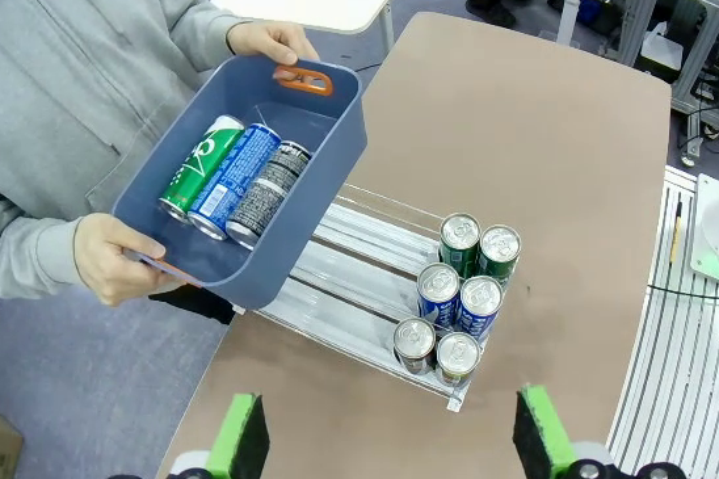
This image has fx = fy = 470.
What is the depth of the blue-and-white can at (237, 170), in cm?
52.7
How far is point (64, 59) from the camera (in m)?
0.44
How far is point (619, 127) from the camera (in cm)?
81.8
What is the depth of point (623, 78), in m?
0.87
